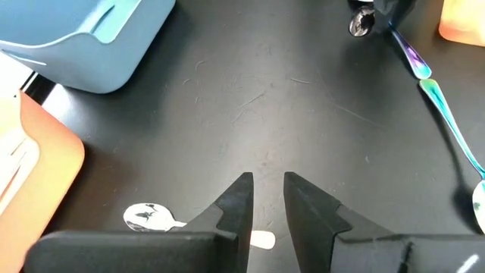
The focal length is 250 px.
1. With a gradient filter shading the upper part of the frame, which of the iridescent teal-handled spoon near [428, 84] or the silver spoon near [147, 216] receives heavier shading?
the iridescent teal-handled spoon
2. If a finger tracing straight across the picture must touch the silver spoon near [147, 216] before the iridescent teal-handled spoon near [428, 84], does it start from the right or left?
left
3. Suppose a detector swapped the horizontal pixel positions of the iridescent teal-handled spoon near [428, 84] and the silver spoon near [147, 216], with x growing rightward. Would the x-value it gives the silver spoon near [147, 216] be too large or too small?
too large
